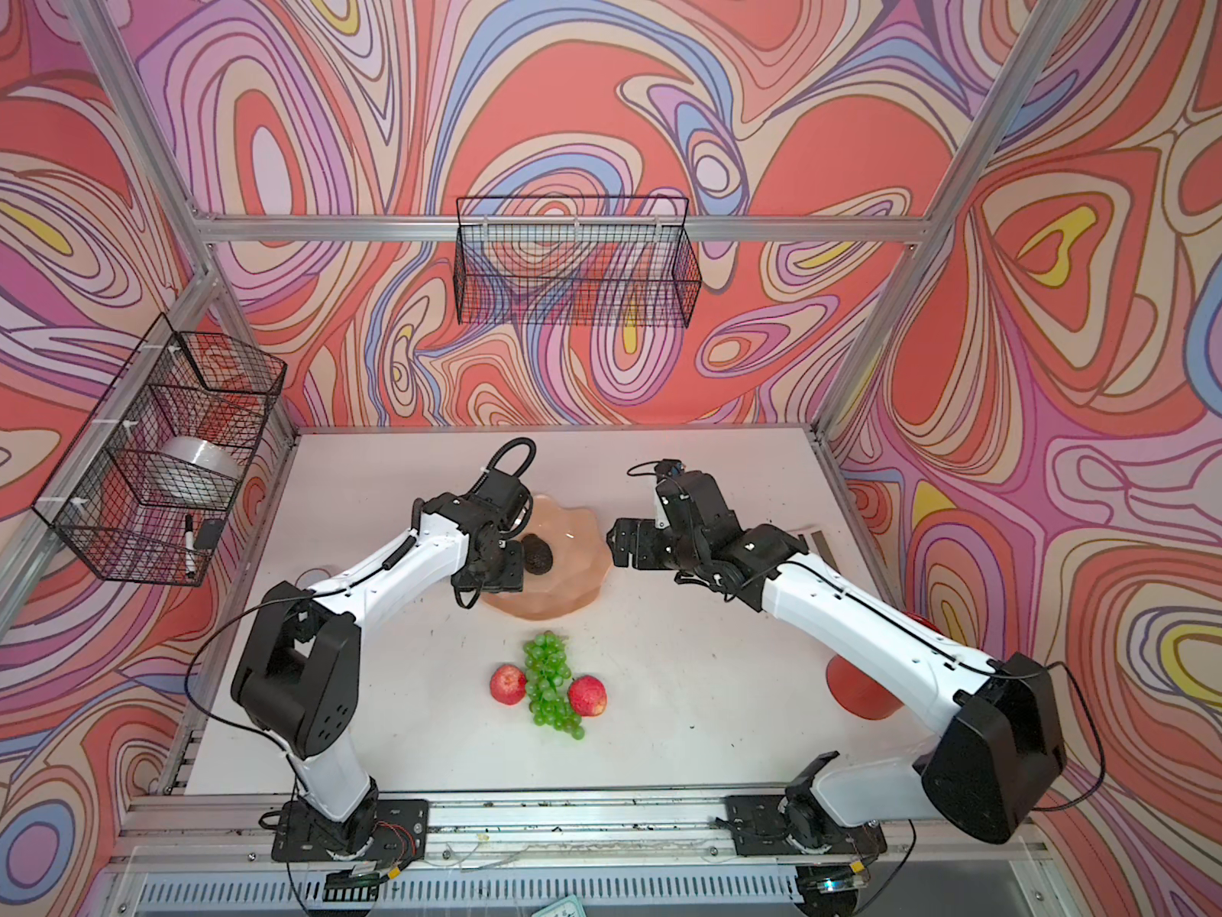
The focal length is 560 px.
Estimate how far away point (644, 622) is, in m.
0.949
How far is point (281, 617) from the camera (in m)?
0.465
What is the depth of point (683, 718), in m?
0.847
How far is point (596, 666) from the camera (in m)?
0.901
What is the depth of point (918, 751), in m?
0.522
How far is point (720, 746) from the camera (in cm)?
82.8
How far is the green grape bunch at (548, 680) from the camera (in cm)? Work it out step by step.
Real size ≈ 13.9 cm
Opposite edges: (538, 632), (558, 728)
Size in the image = √((558 - 538)² + (728 - 632)²) = 98 px
Distance from the camera = focal length × real size / size in the image = 560 × 13.9 / 98 = 79.4 cm
